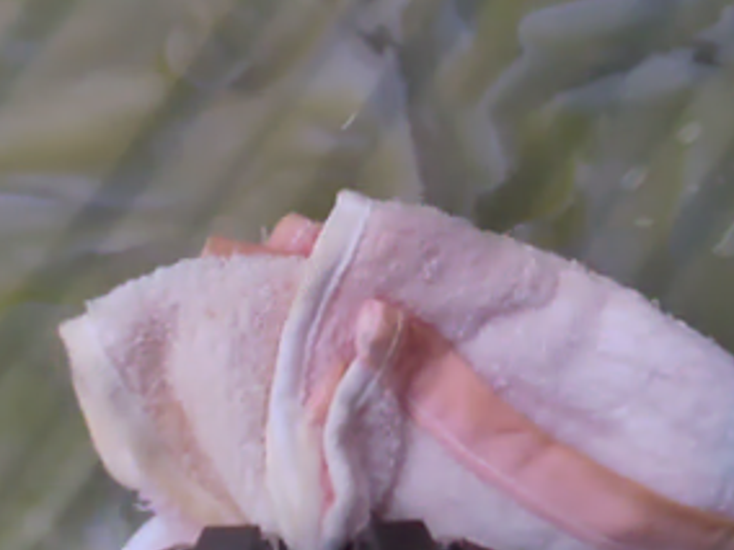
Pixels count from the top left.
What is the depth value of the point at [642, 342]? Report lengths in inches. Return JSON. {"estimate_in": 8.6}
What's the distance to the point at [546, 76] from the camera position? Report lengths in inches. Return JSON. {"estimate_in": 11.3}
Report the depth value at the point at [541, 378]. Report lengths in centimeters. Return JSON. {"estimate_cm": 21.6}
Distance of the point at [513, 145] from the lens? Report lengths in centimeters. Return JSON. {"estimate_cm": 28.8}
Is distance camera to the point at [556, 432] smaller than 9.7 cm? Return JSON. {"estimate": false}
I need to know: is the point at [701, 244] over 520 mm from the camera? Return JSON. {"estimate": false}
